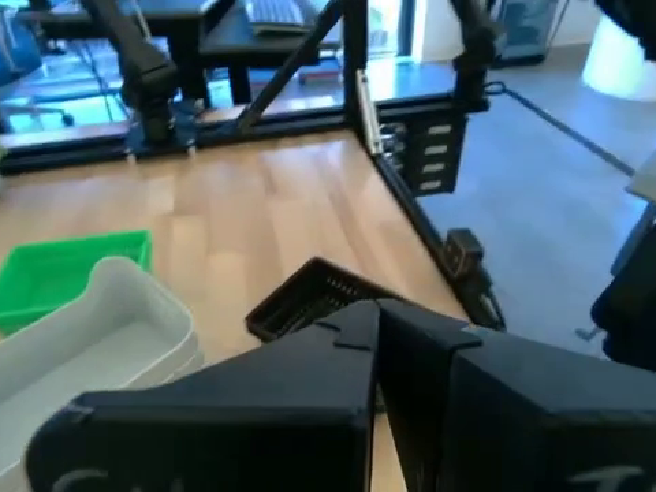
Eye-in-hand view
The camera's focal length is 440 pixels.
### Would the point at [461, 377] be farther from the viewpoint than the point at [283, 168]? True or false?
false

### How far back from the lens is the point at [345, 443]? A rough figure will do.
39 millimeters

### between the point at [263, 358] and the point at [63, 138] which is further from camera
the point at [63, 138]

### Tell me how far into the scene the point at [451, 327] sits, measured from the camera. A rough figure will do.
75 millimeters

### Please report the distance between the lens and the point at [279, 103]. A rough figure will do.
1007 millimeters

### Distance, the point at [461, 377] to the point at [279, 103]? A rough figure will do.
1015 millimeters

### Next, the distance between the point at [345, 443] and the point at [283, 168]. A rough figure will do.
812 millimeters

